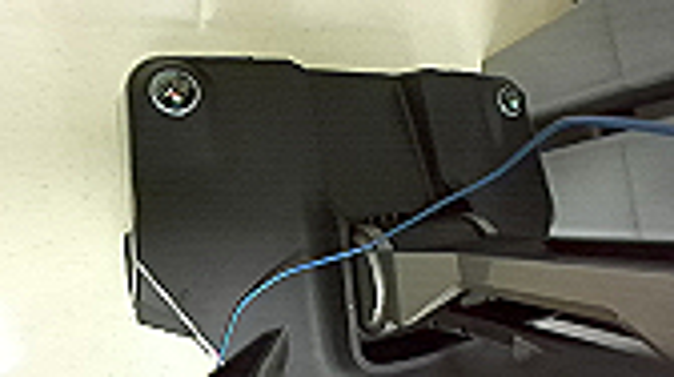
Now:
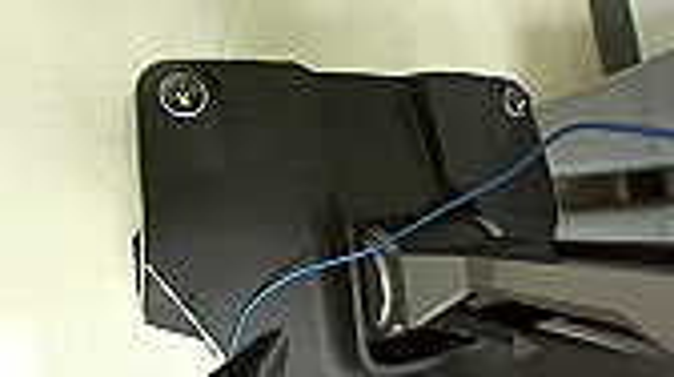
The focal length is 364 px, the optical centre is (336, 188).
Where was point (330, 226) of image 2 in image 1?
[324, 225]
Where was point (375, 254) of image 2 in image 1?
[367, 252]
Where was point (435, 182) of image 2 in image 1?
[427, 179]
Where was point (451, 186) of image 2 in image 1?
[443, 182]
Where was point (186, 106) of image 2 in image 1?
[178, 102]
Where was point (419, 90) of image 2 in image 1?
[415, 90]
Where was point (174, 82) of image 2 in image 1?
[166, 78]
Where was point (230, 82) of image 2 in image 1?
[222, 79]
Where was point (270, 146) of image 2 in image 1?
[263, 145]
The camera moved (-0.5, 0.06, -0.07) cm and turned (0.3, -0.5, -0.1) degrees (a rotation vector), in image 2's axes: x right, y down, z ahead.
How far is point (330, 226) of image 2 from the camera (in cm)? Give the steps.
Match in image 1: (324, 225)
Lens distortion: small
Without the rotation = (324, 225) rotated by (-0.3, 0.5, 0.1) degrees = (327, 227)
Disparity in x = 327 - 330 = -3 px, too small to triangulate
Depth ~ 45.1 cm
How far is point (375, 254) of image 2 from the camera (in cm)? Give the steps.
Match in image 1: (367, 252)
Lens distortion: small
Without the rotation = (367, 252) rotated by (-0.3, 0.5, 0.1) degrees = (370, 254)
Disparity in x = 370 - 375 = -5 px, too small to triangulate
Depth ~ 39.7 cm
